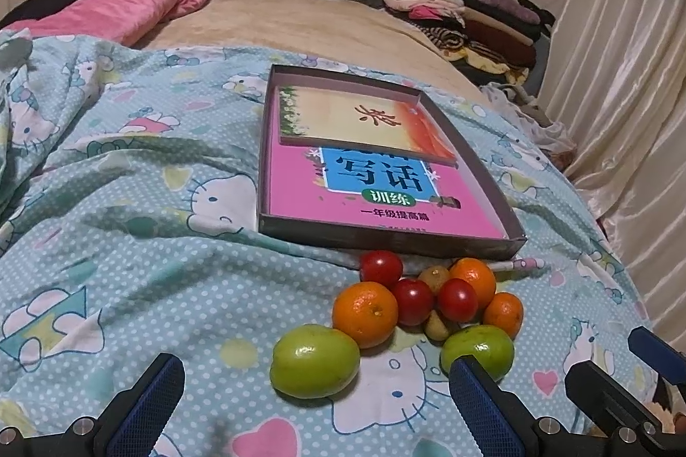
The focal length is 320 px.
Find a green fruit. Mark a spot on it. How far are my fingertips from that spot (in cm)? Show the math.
Where the fingertips would meet: pixel (318, 349), depth ≈ 13.1 cm
Green fruit: pixel (315, 360), depth ≈ 15.8 cm
Ahead = object depth − fingertip depth = 15.8 − 13.1 = 2.7 cm
Right of the fingertips ≈ -0.2 cm
Down from the fingertips ≈ 1.4 cm
Distance = √(ahead² + right² + down²) = √(2.7² + (-0.2)² + 1.4²) = 3.0 cm
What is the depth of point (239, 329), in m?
0.176
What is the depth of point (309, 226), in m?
0.201
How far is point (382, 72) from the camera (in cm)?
48.3
